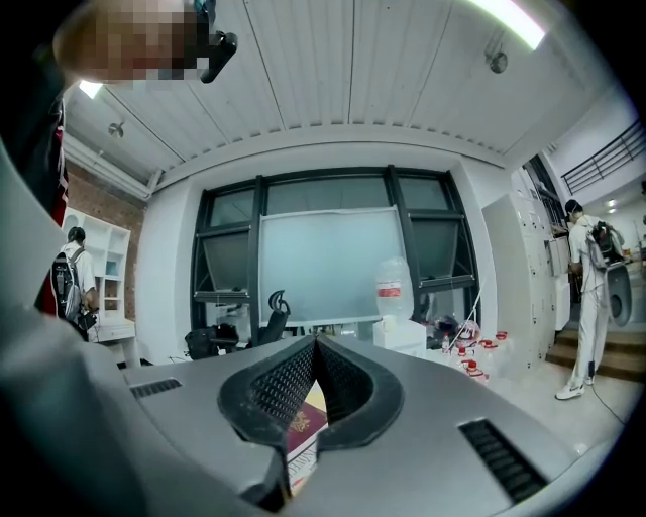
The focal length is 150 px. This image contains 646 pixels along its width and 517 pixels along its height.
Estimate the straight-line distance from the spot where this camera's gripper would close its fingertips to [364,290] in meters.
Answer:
1.53

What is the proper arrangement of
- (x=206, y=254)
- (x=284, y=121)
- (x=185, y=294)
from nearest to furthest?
(x=284, y=121)
(x=185, y=294)
(x=206, y=254)

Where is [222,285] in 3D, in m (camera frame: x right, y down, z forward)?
(-1.288, 0.325, 1.826)

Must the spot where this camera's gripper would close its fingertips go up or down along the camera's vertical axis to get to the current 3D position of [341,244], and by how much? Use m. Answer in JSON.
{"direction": "up", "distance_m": 0.224}

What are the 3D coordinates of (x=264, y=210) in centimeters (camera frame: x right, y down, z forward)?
(-68.4, -62.9, 180.8)

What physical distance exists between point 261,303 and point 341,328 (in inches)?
36.21

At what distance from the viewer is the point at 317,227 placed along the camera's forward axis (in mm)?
1677

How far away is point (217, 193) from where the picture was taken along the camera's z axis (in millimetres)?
1887

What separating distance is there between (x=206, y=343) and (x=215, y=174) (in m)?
1.99

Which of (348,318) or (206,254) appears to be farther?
(206,254)

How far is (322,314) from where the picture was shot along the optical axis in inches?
60.22

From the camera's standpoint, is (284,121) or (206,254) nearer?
(284,121)

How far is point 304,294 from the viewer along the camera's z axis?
1.57m

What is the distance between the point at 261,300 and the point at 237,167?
62.71 inches

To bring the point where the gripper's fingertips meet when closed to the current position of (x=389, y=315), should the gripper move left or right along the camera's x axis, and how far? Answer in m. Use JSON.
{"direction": "right", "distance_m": 0.461}

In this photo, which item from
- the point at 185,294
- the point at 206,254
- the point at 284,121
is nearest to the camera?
the point at 284,121

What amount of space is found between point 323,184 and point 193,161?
6.024 ft

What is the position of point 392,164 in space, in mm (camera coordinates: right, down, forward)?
(921, -1230, 1653)

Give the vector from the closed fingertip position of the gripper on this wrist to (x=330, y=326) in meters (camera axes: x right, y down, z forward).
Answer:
(0.125, 0.658, 1.467)

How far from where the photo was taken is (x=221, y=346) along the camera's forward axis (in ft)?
4.00

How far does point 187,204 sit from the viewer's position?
1.53m

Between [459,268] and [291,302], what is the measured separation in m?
2.15

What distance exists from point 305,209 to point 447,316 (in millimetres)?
2285

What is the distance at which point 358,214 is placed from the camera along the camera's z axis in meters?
1.67

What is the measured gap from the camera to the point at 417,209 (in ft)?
5.05

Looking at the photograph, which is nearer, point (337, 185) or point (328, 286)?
point (328, 286)

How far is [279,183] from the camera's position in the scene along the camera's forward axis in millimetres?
1872
